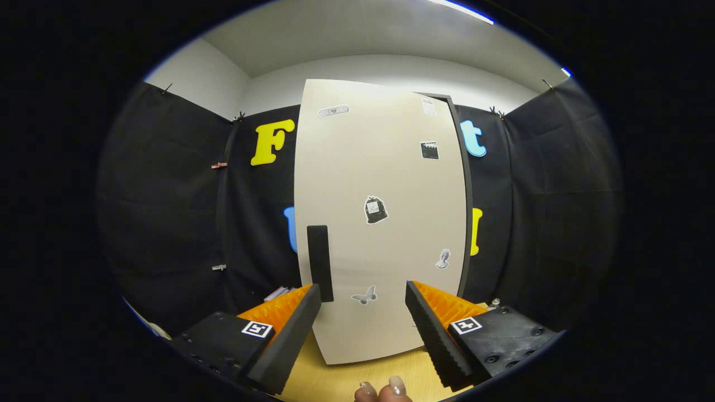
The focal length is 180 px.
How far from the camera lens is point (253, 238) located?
0.824 meters

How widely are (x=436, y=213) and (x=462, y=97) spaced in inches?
43.62

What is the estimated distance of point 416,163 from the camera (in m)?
0.320

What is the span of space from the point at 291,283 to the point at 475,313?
0.925 m

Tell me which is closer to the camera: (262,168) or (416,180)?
(416,180)

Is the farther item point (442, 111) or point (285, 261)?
point (285, 261)

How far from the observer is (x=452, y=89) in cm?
85.8

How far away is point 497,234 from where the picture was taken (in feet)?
2.559

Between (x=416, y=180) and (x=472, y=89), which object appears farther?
(x=472, y=89)

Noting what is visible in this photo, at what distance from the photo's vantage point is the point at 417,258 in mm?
320

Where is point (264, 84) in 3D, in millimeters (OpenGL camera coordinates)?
(-770, 1126, -959)

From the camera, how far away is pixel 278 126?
2.801 feet

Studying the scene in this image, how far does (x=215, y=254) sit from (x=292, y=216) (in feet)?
1.746

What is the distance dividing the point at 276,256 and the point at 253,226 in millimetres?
213

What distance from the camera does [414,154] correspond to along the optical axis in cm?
32.0

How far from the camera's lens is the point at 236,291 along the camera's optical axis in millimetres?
751

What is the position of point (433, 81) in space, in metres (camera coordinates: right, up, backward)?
(0.491, 0.995, -0.877)

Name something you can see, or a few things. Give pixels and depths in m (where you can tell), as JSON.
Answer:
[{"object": "tall cream shoe cabinet door", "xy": [380, 223], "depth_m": 0.307}, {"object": "black vertical handle", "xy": [320, 262]}]
